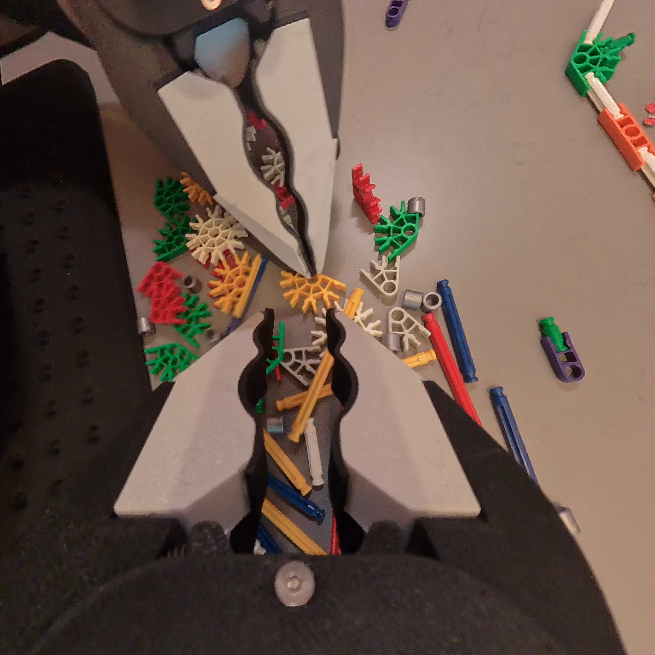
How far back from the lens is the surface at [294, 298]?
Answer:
I'd say 195 mm.
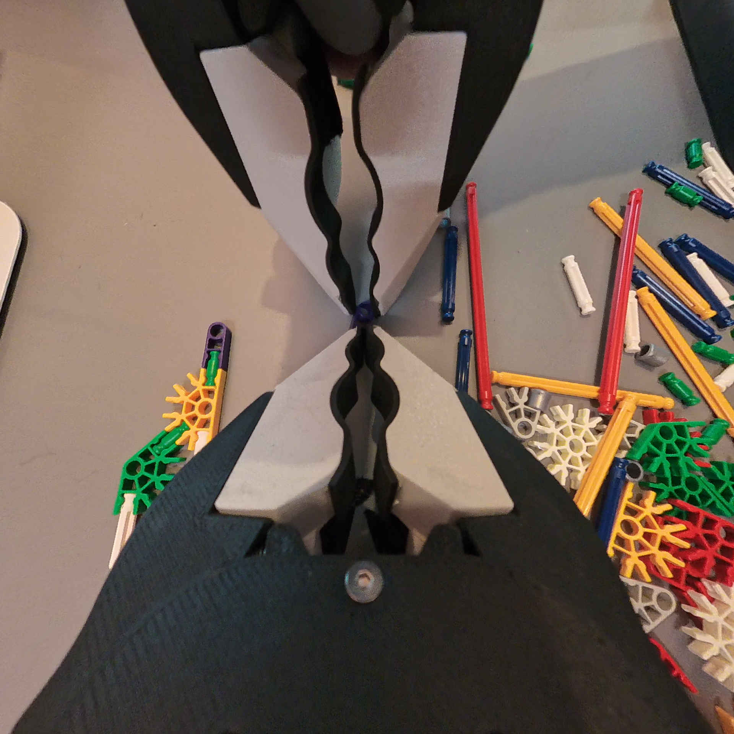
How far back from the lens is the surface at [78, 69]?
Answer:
I'd say 199 mm.
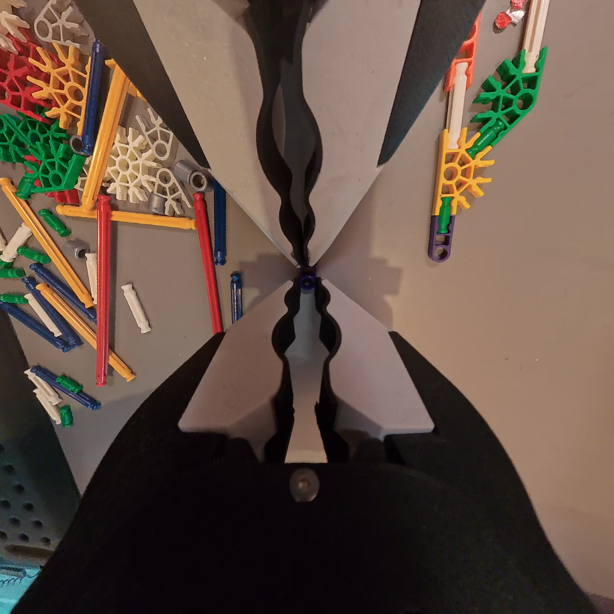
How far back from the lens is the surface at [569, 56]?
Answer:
I'd say 111 mm.
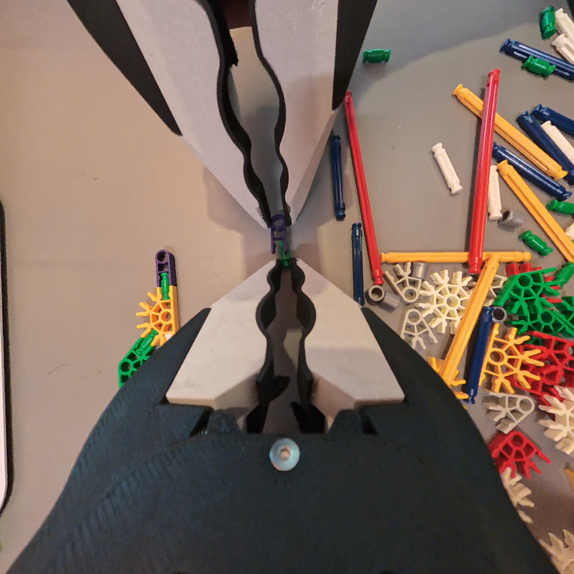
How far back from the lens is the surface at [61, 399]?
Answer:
I'd say 150 mm.
